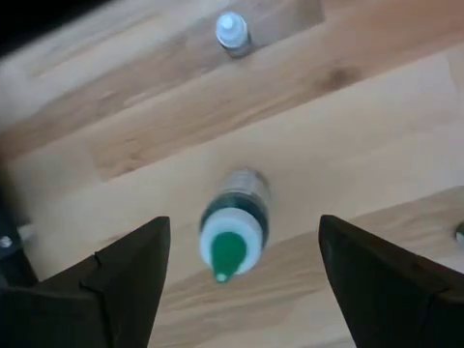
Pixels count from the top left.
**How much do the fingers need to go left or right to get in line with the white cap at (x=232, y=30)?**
left 3 mm

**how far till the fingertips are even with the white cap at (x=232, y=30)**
97 mm

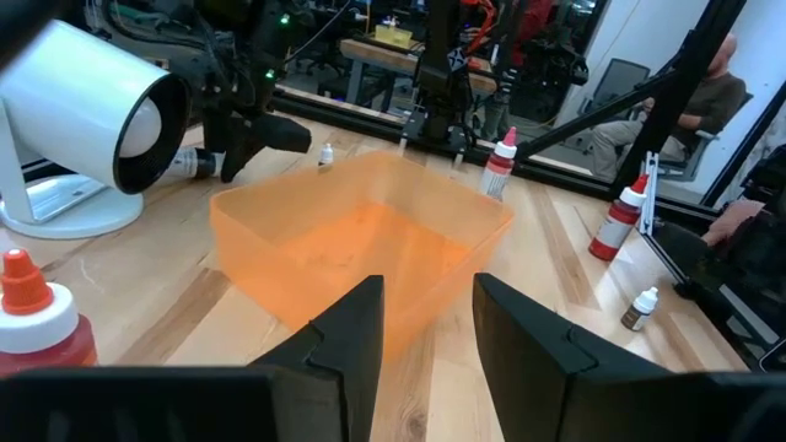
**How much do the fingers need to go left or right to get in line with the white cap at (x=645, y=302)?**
right 242 mm

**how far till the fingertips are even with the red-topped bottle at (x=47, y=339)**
33 mm

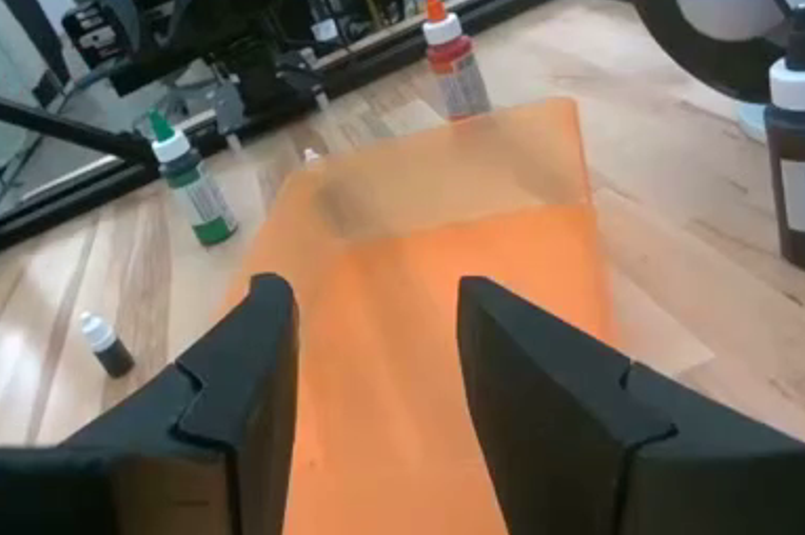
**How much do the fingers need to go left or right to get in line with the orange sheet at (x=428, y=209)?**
right 66 mm

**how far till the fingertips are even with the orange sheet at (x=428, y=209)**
334 mm

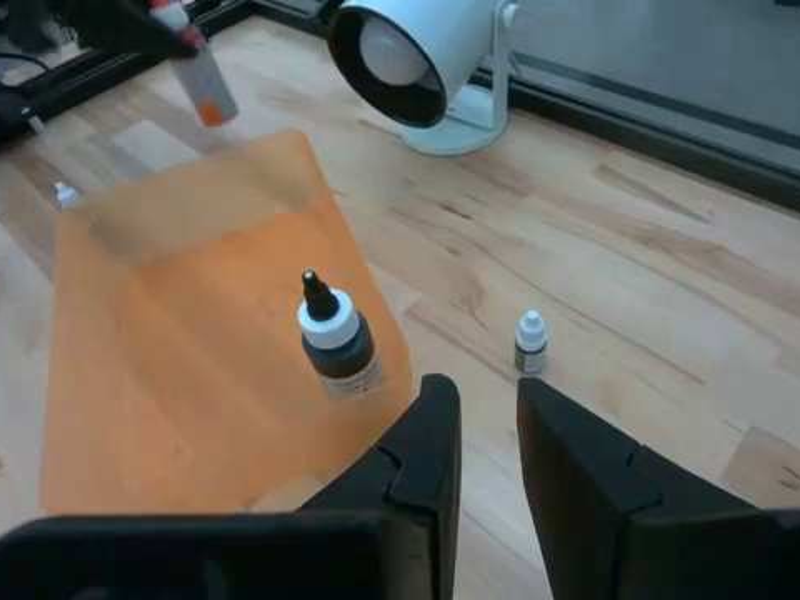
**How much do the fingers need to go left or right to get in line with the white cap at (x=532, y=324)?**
right 43 mm

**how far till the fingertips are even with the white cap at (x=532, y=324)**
194 mm

